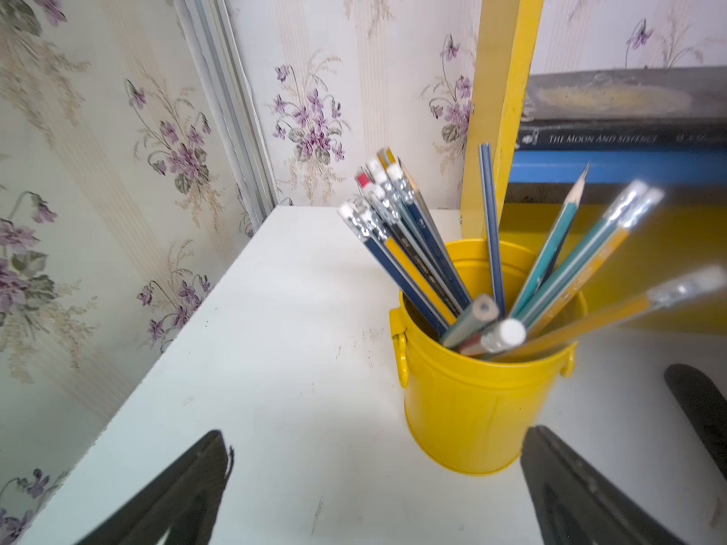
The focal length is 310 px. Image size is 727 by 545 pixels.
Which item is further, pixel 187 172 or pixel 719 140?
pixel 187 172

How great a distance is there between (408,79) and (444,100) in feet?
0.182

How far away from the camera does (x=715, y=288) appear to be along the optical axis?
0.303 ft

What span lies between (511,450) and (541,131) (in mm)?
200

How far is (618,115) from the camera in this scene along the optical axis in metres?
0.209

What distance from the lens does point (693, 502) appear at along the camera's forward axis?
17.4cm

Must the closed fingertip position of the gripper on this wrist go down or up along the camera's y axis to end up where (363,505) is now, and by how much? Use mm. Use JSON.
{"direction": "down", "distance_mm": 90}

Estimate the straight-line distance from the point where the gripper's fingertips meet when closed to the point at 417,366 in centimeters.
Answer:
7.4

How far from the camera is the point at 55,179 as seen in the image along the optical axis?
273mm

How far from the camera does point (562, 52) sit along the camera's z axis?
353 millimetres

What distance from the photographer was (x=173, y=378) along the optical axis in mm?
287

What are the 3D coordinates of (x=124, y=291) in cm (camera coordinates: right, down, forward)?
(-25.0, 1.8, 33.5)

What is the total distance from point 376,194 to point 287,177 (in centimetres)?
42.1

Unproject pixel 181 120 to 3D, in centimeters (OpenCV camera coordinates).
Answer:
(-22.5, -17.8, 39.1)

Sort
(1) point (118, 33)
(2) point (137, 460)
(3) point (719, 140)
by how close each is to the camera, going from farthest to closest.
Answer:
(1) point (118, 33) > (2) point (137, 460) > (3) point (719, 140)

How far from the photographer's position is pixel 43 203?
26.6cm

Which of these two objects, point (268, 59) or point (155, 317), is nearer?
point (155, 317)

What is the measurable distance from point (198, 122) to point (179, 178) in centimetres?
8.1

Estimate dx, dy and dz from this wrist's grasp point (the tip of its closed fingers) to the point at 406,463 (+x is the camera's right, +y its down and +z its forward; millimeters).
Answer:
(25, 74, 115)

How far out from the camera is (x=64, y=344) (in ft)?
0.937

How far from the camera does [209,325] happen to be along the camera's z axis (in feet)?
1.085

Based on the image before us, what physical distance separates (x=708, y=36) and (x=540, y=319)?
0.424 meters

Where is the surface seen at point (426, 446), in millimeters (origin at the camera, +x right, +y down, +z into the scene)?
(44, 111, 208)

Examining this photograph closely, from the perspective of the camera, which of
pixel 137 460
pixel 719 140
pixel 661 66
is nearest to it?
pixel 719 140

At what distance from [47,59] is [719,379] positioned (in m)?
0.589

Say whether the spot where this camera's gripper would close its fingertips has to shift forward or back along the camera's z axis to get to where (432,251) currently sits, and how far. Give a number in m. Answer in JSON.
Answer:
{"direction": "forward", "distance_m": 0.074}

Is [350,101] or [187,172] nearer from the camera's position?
[187,172]
